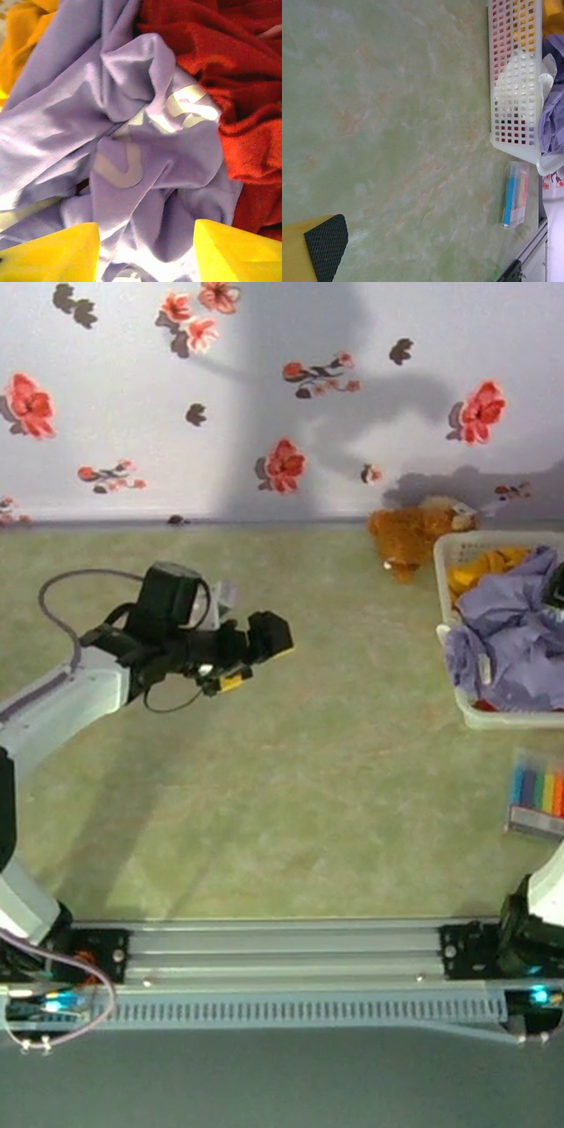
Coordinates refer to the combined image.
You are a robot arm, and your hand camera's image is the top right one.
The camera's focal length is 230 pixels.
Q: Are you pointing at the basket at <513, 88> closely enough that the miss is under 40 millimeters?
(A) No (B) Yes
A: A
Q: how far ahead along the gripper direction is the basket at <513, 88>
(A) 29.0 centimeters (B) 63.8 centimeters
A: A
